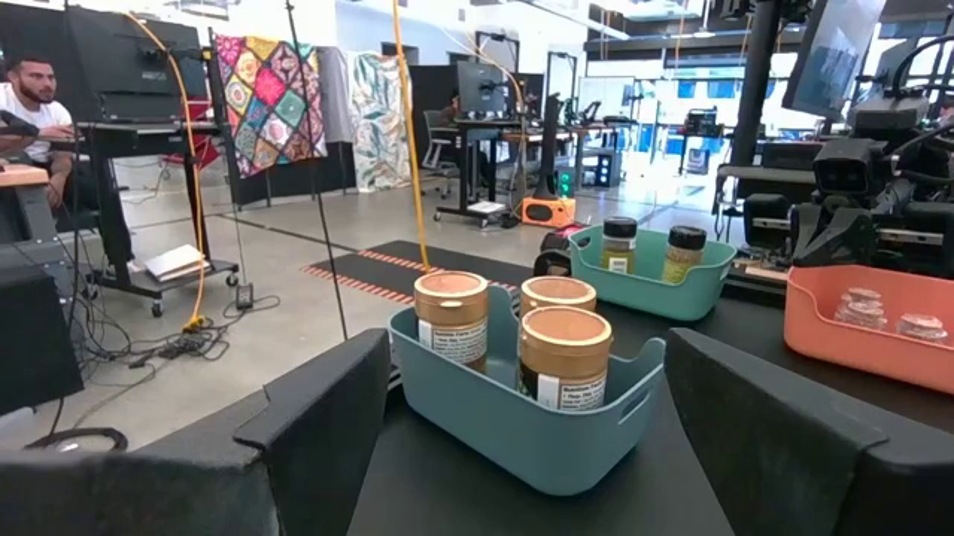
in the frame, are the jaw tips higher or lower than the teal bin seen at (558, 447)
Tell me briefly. In the frame, the jaw tips appear higher than the teal bin seen at (558, 447).
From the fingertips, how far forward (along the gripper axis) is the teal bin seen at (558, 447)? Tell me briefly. 14.6 centimeters or so.
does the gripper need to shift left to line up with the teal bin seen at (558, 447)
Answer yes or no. No.
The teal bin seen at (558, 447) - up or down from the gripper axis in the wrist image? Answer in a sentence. Move the hand down.
